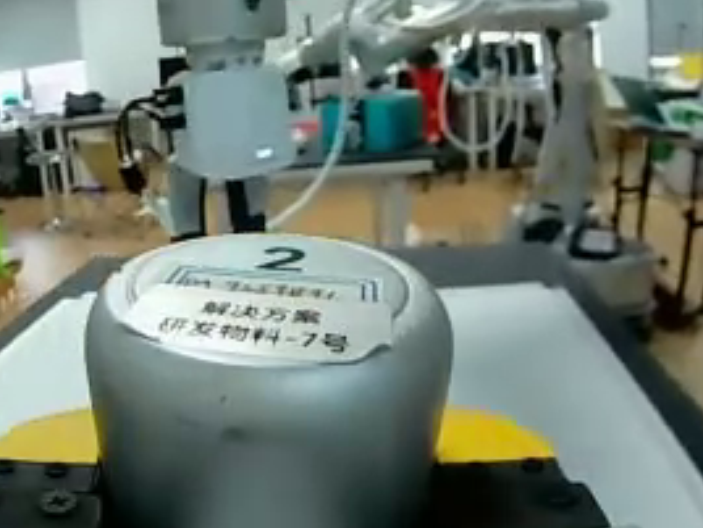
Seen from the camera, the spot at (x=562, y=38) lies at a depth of 78in.
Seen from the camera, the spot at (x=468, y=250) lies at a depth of 29in.
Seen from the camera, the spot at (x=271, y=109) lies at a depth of 15in.
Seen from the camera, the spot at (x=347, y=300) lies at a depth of 3in.
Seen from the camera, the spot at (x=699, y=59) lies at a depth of 146in.
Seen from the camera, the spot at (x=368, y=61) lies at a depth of 64in.
